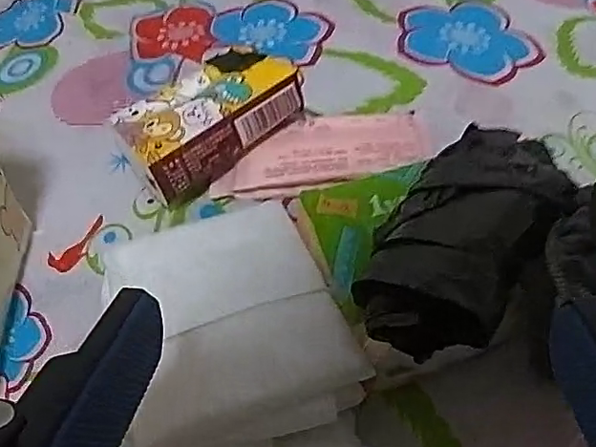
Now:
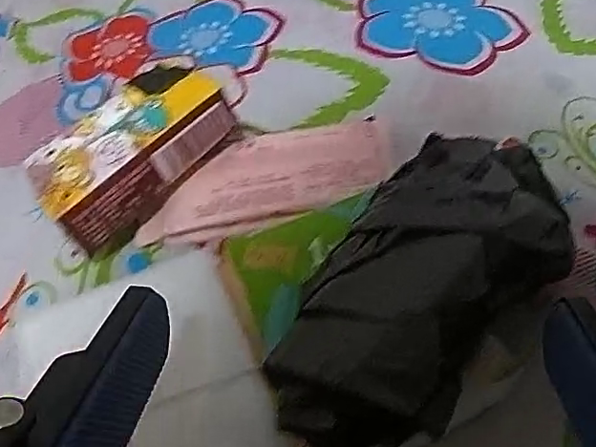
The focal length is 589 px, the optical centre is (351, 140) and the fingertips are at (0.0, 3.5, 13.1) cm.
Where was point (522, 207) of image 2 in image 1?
[546, 174]
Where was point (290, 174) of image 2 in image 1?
[346, 149]
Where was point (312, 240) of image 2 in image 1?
[372, 196]
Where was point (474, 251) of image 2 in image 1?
[517, 201]
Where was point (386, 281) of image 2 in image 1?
[451, 221]
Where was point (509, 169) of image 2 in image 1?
[530, 153]
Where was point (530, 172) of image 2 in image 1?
[546, 158]
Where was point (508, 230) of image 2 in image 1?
[538, 188]
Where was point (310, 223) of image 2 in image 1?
[369, 185]
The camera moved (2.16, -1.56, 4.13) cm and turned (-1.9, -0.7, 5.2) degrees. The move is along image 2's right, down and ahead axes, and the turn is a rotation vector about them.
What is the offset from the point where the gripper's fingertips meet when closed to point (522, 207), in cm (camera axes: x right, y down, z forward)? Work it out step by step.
Match in image 1: (546, 174)
Lens distortion: small
Without the rotation = (546, 174) rotated by (1.9, 0.7, -5.2) degrees = (555, 136)
Shift in y = 136 - 207 = -71 px
Pixels from centre = 136 - 140 = -4 px
Depth = (focal length * move down - pixels from centre * move ahead) / shift = (589 * (-1.56) - (-4) * 4.13) / (-71) = (-918.84 - (-16.52)) / (-71) = -902.32 / (-71) = 12.7 cm
Right of the camera = (x - centre x) * depth / focal length = (522 - 351) * 12.7 / 589 = 3.7 cm
Down from the camera = (y - centre y) * depth / focal length = (207 - 140) * 12.7 / 589 = 1.4 cm
Offset = (right, down, depth) - fingertips = (3.7, 1.4, 12.7) - (0.0, 3.5, 13.1) = (3.7, -2.1, -0.4) cm
Between the fingers? no
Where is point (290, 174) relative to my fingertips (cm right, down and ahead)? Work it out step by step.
Match in image 1: (346, 149)
Lens distortion: small
Without the rotation = (346, 149) rotated by (1.9, 0.7, -5.2) degrees = (353, 130)
Shift in x = 353 - 290 = 63 px
Pixels from centre = 353 - 351 = 2 px
Depth = (focal length * move right - pixels from centre * move ahead) / shift = (589 * 2.16 - 2 * 4.13) / 63 = (1272.24 - 8.26) / 63 = 1263.98 / 63 = 20.1 cm
Right of the camera = (x - centre x) * depth / focal length = (290 - 351) * 20.1 / 589 = -2.1 cm
Down from the camera = (y - centre y) * depth / focal length = (174 - 140) * 20.1 / 589 = 1.2 cm
Offset = (right, down, depth) - fingertips = (-2.1, 1.2, 20.1) - (0.0, 3.5, 13.1) = (-2.1, -2.3, 7.0) cm
Between the fingers? no
